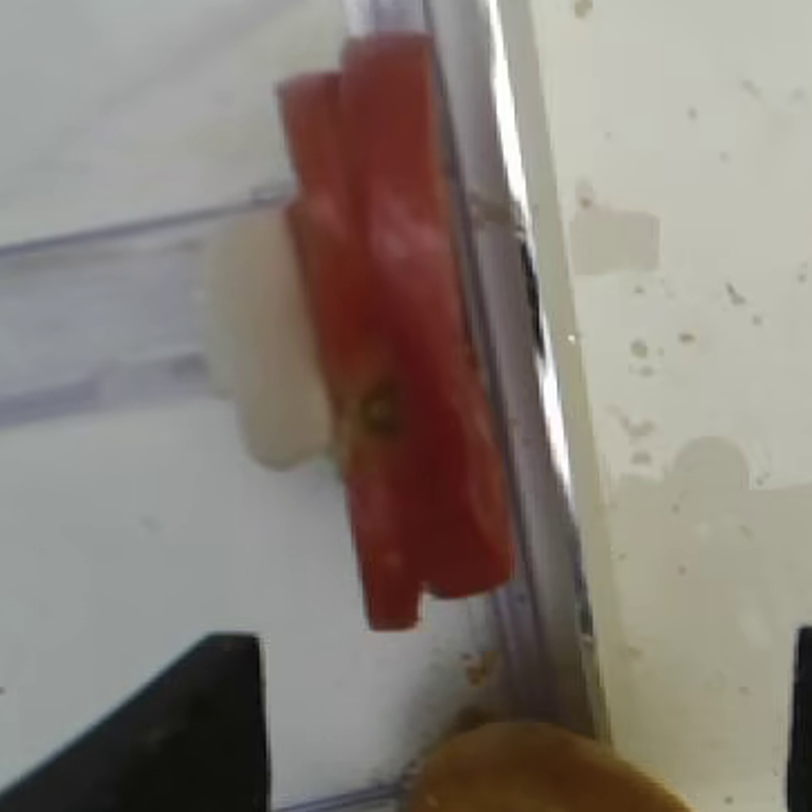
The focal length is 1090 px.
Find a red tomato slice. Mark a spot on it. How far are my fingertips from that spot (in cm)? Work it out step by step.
Where the fingertips would meet: at (533, 707), depth ≈ 12.1 cm
Red tomato slice: at (464, 551), depth ≈ 17.1 cm
Ahead = object depth − fingertip depth = 17.1 − 12.1 = 5.0 cm
Right of the fingertips ≈ -1.0 cm
Down from the fingertips ≈ -1.3 cm
Distance = √(ahead² + right² + down²) = √(5.0² + (-1.0)² + (-1.3)²) = 5.3 cm
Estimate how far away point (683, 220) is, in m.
0.214
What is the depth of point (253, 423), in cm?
16.0
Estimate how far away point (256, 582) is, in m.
0.235
